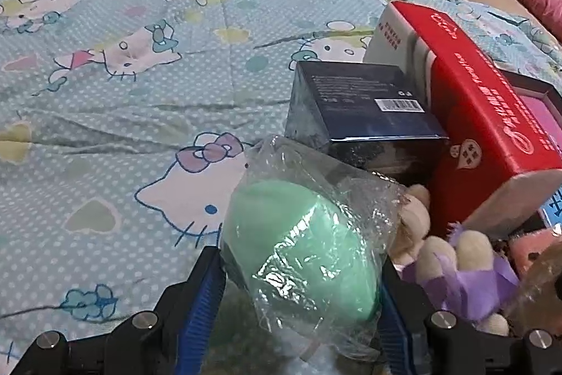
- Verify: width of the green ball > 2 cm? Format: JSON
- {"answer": true}
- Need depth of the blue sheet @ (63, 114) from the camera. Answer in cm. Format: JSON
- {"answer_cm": 19}
